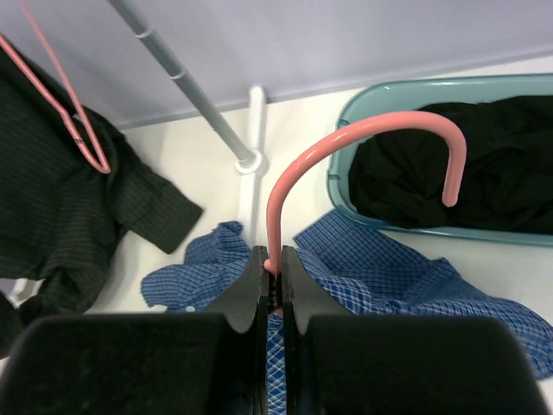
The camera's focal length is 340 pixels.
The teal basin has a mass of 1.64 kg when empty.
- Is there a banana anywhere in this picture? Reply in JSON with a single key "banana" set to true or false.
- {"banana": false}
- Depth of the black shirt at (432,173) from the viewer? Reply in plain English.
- The camera sees the black shirt at (432,173) at a depth of 44.4 centimeters.
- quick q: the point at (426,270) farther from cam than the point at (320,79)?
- nope
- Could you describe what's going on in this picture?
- A dark gripper at the bottom of the view is holding a pink hanger with a curved hook above a rumpled blue patterned garment. Dark clothing hangs on the left near another pink hanger, and a teal basin with black fabric in it sits on the right. A grey pole on a white base stands on the pale surface behind them.
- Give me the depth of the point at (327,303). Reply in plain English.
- Seen from the camera, the point at (327,303) lies at a depth of 8.5 centimeters.
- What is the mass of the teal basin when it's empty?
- The empty teal basin has a mass of 1.64 kg.
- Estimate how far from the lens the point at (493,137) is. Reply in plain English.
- The point at (493,137) sits 38.8 centimeters from the camera.
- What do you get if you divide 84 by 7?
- It's 12.
